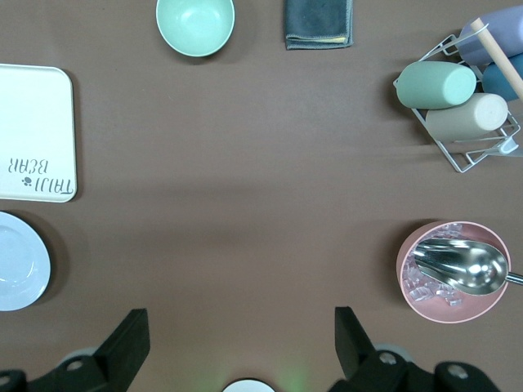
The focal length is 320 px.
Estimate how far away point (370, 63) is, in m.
0.590
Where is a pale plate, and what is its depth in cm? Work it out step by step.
Location: (37, 122)
Endpoints: (38, 66), (38, 200)
Size in pixels = 200 - 66 = 134 px
Real size: about 26.6 cm
Distance from the camera = focal length * real size / size in pixels = 320 * 26.6 / 134 = 63.5 cm
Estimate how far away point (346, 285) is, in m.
0.670
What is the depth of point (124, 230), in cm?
66.3
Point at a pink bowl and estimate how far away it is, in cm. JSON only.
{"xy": [435, 309], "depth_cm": 60.6}
